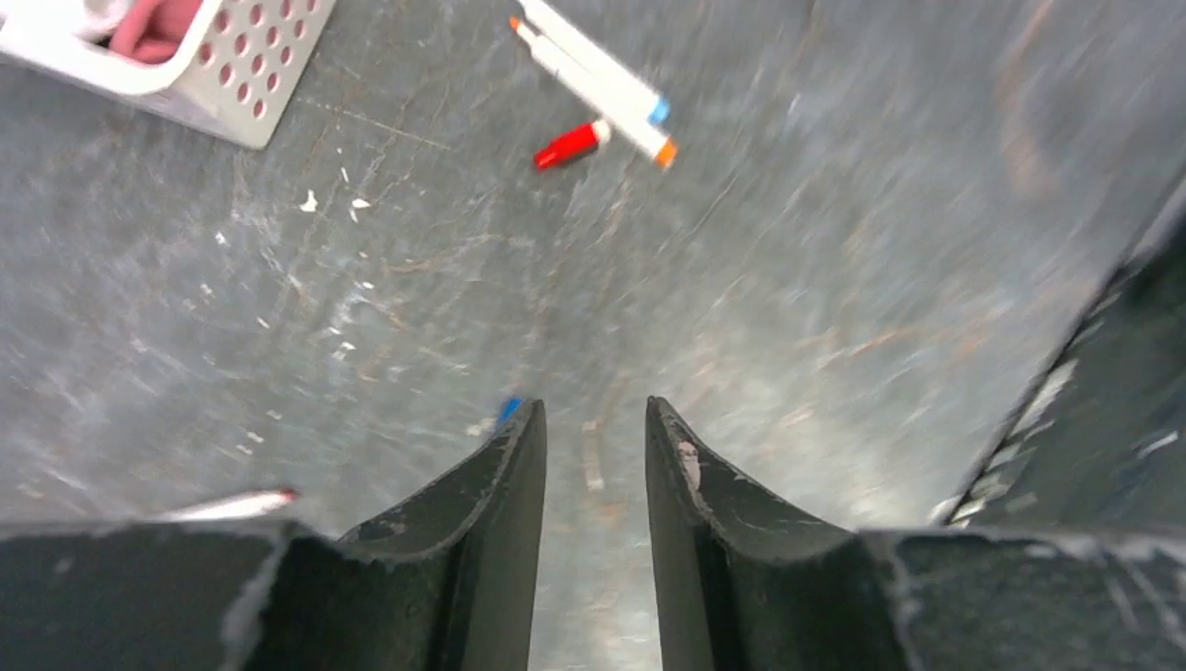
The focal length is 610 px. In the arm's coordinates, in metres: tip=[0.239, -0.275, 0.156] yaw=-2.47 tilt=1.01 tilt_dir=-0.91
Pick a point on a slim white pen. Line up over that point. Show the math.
Slim white pen: at (652, 140)
Spot straight below the gripper: (592, 413)
Gap right in the picture: about 0.031 m
Gap up in the picture: about 0.137 m
Picture right, in the arm's axes = (cos(yaw), sin(yaw)) = (cos(-2.47), sin(-2.47)) = (-0.783, -0.622)
Picture up, in the arm's axes = (-sin(yaw), cos(yaw)) = (0.622, -0.783)
Move = gap right * picture right + gap up * picture up = 0.031 * (-0.783, -0.622) + 0.137 * (0.622, -0.783) = (0.061, -0.127) m
Goal = tip + move = (0.239, -0.275) + (0.061, -0.127) = (0.300, -0.402) m
Length of the move = sqrt(0.061^2 + (-0.127)^2) = 0.141 m
Lined up already (within 0.02 m)? 0.141 >= 0.02, so no
